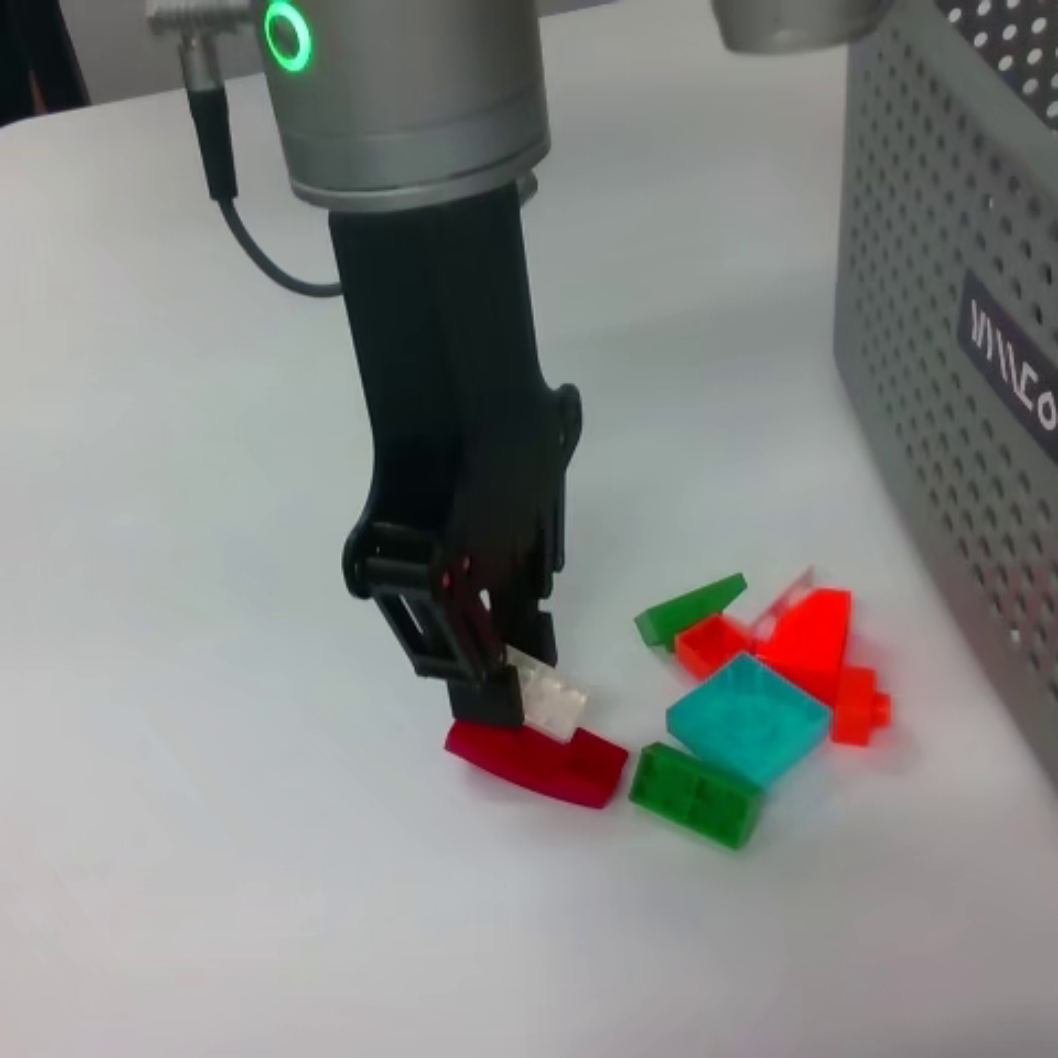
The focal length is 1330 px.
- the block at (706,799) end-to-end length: 0.034 m
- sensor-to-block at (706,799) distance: 0.349 m
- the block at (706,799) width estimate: 0.017 m
